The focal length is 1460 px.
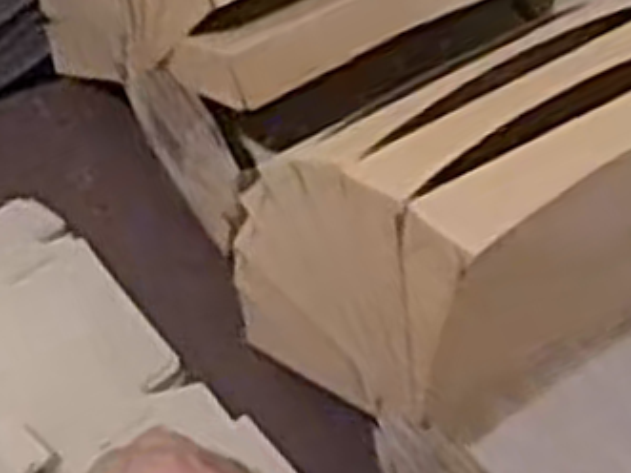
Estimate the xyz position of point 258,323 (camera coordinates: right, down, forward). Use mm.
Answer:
(-27, 41, 680)

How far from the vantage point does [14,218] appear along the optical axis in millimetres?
744

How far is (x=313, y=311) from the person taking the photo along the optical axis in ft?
2.039

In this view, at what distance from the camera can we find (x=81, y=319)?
70.4 cm

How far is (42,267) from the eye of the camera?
2.382ft

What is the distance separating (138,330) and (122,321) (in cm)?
1.0

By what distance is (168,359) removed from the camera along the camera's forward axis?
0.684m

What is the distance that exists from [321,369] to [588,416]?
12.4 cm

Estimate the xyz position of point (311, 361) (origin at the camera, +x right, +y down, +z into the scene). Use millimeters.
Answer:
(-2, 55, 644)

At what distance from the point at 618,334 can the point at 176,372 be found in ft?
0.684

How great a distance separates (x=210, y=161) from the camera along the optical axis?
0.702 m

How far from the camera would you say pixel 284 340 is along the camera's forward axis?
66.2 cm

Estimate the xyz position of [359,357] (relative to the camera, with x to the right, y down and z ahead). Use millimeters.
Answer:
(18, 50, 600)

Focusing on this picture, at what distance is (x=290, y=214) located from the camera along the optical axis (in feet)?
1.973

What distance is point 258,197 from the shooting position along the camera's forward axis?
2.044ft

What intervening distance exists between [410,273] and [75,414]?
0.204 m
